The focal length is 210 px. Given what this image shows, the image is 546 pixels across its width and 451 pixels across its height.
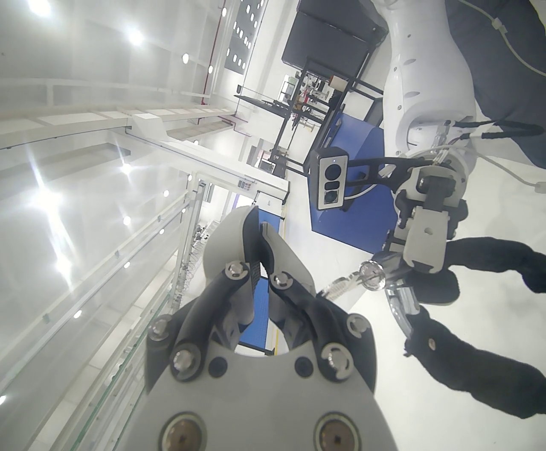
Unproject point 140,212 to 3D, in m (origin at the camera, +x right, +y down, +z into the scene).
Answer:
(-3.484, -0.368, 5.623)

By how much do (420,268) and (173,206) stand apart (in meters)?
7.07

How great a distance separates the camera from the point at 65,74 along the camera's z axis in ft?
10.63

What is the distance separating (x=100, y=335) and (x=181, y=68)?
7.61 metres

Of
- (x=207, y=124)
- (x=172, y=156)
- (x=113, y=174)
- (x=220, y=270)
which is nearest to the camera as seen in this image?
(x=220, y=270)

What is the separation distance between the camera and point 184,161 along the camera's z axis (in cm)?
637.2

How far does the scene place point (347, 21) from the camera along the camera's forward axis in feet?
10.50

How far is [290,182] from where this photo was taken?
729.0 centimetres

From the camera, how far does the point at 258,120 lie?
7.08 metres

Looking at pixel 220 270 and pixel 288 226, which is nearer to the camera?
pixel 220 270

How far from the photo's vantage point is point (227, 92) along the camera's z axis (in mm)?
7297

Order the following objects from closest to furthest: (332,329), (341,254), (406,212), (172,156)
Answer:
(332,329)
(406,212)
(341,254)
(172,156)

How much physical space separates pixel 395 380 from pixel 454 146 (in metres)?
0.47

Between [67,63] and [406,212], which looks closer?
[406,212]

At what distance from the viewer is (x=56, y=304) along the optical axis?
3646mm

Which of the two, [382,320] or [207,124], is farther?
[207,124]

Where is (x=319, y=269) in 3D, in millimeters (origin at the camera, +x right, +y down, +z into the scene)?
(690, 546, 2563)

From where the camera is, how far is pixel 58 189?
142.31 inches

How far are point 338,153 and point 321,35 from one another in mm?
4852

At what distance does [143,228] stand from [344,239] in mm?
6028

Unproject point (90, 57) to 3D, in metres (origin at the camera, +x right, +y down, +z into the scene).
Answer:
(-3.273, -3.137, 3.466)

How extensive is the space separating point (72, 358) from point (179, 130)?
6822 millimetres

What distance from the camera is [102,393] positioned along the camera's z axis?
4500 millimetres
